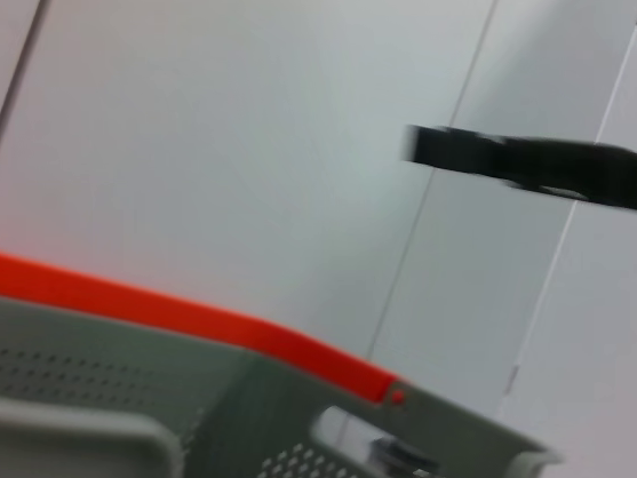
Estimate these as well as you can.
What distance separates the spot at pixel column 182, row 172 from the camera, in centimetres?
47.6 cm
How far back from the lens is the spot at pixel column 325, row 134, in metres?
0.572 m
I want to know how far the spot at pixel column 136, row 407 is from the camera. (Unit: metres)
0.466 m
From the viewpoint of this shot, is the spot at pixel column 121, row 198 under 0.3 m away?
no
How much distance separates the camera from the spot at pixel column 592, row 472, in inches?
35.2 in
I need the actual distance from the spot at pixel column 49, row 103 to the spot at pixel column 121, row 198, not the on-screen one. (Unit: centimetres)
7.5 cm
